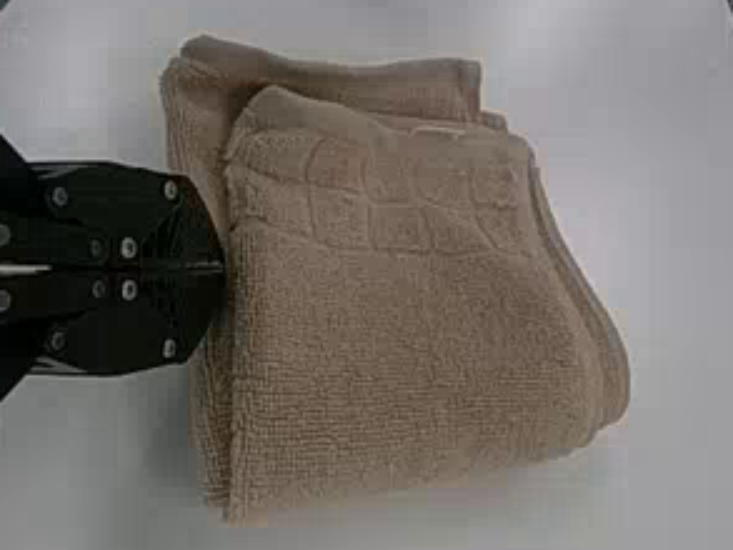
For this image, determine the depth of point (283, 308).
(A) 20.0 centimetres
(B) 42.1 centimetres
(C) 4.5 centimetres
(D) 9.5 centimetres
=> (A)
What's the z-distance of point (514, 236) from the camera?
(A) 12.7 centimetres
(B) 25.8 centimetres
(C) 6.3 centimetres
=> (B)
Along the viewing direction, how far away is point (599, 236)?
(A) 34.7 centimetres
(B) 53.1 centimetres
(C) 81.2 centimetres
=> (A)
